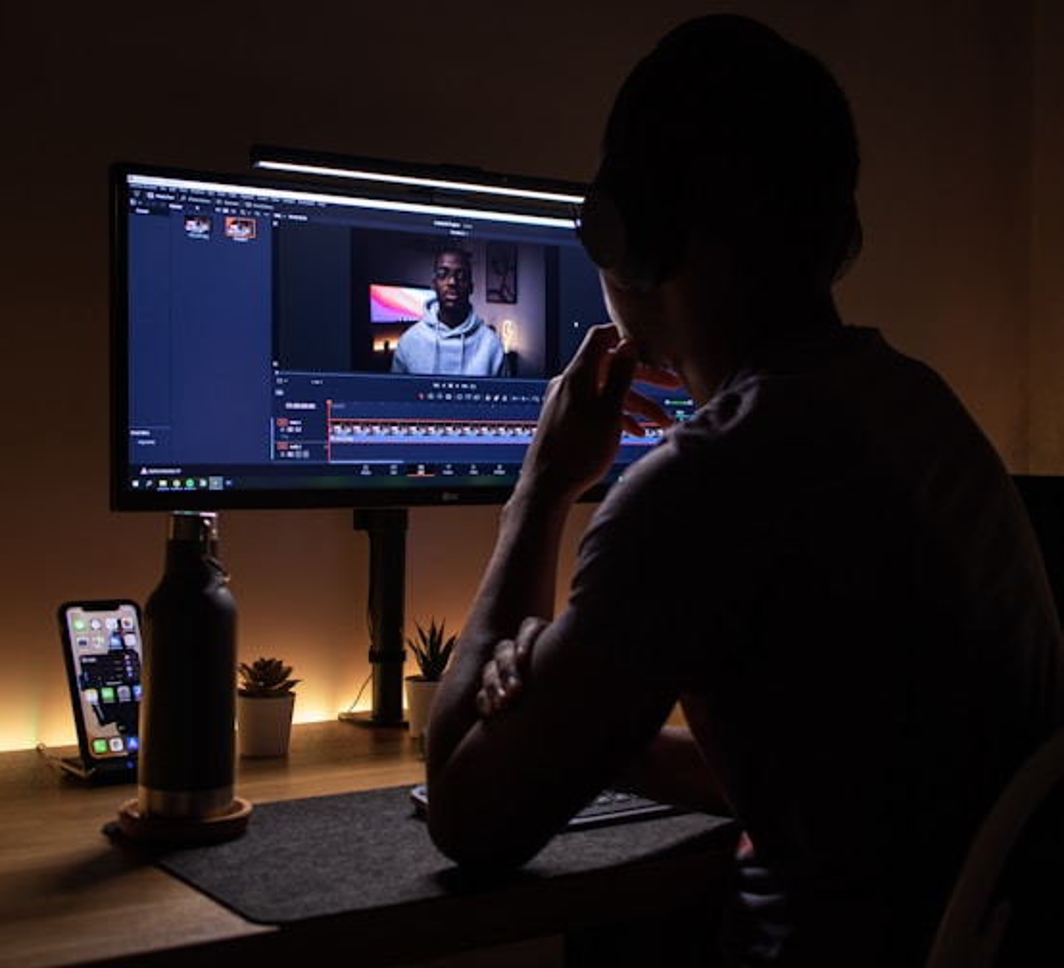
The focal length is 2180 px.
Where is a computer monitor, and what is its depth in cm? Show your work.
Location: (325, 342)
Opposite edges: (112, 348), (682, 394)
Apparent span = sqrt((682 - 112)^2 + (394 - 348)^2) = 572 px
True span: about 54.8 cm
Depth = focal length * true span / apparent span = 2180 * 54.8 / 572 = 208.9 cm
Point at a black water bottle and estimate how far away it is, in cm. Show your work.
Location: (187, 680)
Opposite edges: (183, 819), (194, 515)
Apparent span = sqrt((194 - 183)^2 + (819 - 515)^2) = 304 px
True span: about 23.8 cm
Depth = focal length * true span / apparent span = 2180 * 23.8 / 304 = 170.7 cm
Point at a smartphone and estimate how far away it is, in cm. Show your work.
Location: (102, 686)
Opposite edges: (100, 600), (106, 778)
Apparent span = sqrt((106 - 100)^2 + (778 - 600)^2) = 178 px
True span: about 16.0 cm
Depth = focal length * true span / apparent span = 2180 * 16.0 / 178 = 196.0 cm
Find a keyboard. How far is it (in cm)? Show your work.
Location: (592, 811)
Opposite edges: (411, 799), (680, 811)
Apparent span = sqrt((680 - 411)^2 + (811 - 799)^2) = 269 px
True span: about 22.0 cm
Depth = focal length * true span / apparent span = 2180 * 22.0 / 269 = 178.3 cm
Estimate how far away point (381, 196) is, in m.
2.12
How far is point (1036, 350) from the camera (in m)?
2.79
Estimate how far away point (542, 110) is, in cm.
240.4
